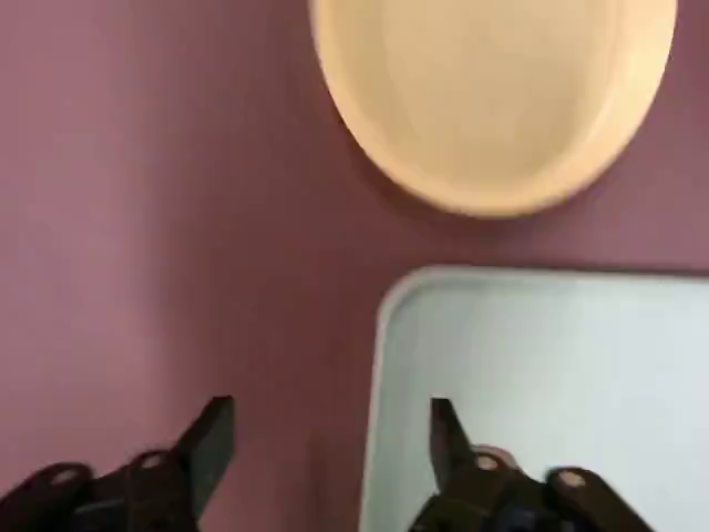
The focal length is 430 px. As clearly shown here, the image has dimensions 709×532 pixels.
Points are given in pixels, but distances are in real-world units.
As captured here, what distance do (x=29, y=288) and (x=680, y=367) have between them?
409 mm

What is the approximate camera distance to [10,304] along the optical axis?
22.3 centimetres

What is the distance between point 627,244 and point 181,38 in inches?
11.22

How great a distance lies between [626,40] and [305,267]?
219 mm

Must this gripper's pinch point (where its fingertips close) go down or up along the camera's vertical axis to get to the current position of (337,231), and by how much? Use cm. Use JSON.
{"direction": "up", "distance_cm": 7.4}

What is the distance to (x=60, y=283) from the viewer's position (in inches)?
8.83

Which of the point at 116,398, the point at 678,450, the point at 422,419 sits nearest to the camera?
the point at 116,398

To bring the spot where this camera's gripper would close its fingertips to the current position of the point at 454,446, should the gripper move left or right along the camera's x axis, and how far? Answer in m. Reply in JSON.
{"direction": "right", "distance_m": 0.034}

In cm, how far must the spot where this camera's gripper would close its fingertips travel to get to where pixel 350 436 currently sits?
12.6

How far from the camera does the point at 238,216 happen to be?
23.2 centimetres

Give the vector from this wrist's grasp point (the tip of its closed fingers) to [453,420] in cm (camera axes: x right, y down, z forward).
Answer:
(3.7, -0.7, -2.9)

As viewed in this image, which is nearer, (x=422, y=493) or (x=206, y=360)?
(x=206, y=360)

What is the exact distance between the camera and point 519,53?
9.19 inches

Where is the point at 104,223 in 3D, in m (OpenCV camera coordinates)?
(-0.131, -0.025, 0.222)

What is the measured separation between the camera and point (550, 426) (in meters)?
0.290

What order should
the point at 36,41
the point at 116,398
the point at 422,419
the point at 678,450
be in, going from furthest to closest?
the point at 678,450 > the point at 422,419 > the point at 116,398 > the point at 36,41

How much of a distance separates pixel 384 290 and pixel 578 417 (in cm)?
16.6

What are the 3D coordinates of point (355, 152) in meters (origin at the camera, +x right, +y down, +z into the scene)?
(-0.001, -0.065, 0.234)

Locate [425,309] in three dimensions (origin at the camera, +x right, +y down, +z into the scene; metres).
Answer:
(0.041, 0.022, 0.257)

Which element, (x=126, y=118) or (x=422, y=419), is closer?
(x=126, y=118)

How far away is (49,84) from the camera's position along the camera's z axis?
20.4 centimetres

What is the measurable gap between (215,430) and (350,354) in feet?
0.452

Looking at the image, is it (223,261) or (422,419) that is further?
(422,419)

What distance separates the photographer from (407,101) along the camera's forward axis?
0.229 m

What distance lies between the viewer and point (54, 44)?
0.661 ft

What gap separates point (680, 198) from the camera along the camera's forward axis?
273mm

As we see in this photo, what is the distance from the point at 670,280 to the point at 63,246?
1.200 ft
